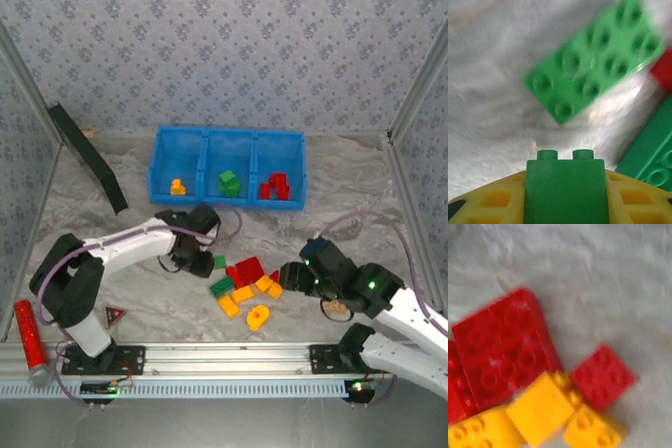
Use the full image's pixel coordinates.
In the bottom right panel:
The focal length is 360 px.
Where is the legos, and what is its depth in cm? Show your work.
Position in the image: (500, 360)
Edge pixels: (462, 364), (548, 331)
Apparent size = sqrt((548 - 462)^2 + (364 - 331)^2) = 92 px
Physical size: about 6.7 cm
Depth = focal length * physical size / apparent size = 360 * 6.7 / 92 = 26.2 cm
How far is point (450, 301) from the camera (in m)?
0.290
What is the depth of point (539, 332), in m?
0.237
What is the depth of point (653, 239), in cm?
23.7
